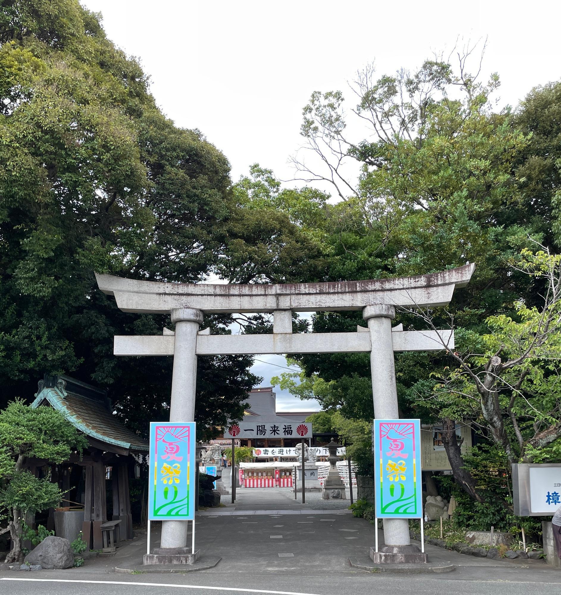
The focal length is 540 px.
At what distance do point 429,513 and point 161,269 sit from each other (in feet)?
31.5

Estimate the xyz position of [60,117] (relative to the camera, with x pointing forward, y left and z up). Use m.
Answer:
(10.52, 4.28, 3.51)

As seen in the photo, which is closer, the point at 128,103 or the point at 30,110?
the point at 30,110

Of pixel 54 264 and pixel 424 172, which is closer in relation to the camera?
pixel 54 264

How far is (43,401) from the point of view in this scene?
11391 millimetres

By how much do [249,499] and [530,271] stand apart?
17.8 m

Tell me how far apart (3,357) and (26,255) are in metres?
2.28

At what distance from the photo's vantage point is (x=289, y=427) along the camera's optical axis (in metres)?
26.3

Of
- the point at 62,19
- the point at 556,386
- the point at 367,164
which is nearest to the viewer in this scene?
the point at 556,386

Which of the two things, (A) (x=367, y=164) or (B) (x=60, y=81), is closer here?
(B) (x=60, y=81)

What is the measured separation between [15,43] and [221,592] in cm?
1150

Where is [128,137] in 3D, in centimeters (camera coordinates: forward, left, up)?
(1147, 323, 339)

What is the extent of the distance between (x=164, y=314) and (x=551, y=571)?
349 inches

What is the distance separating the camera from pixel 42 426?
981 cm

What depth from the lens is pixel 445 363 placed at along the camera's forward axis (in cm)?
1406

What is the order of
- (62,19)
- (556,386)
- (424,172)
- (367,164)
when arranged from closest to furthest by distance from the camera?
(556,386) → (62,19) → (424,172) → (367,164)

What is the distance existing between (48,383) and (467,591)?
29.1ft

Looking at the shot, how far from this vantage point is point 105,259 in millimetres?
11508

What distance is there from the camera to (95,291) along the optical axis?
13914mm

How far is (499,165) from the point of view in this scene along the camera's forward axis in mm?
15266

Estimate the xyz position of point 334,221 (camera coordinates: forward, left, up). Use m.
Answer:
(18.45, -1.84, 2.61)

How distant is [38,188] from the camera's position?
10523mm

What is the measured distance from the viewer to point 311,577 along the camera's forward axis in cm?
877
